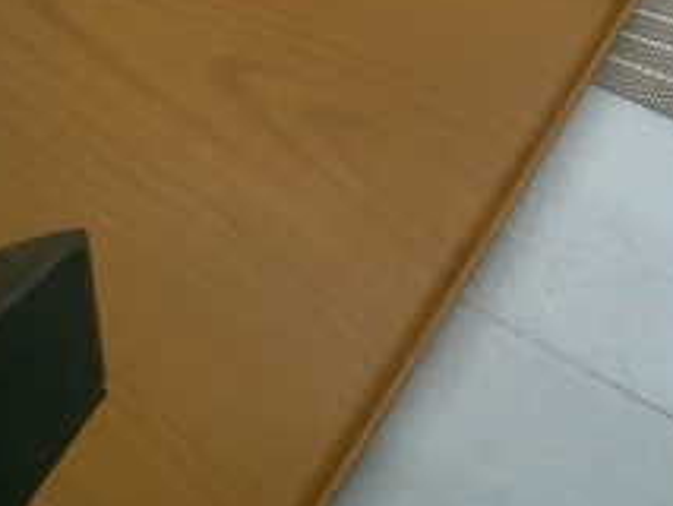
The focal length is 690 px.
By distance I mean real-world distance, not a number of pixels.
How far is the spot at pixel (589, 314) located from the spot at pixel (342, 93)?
10 centimeters

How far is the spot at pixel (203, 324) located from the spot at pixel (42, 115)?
10 centimeters

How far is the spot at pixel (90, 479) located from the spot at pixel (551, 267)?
14 centimeters

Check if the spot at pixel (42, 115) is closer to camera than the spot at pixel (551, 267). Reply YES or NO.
NO

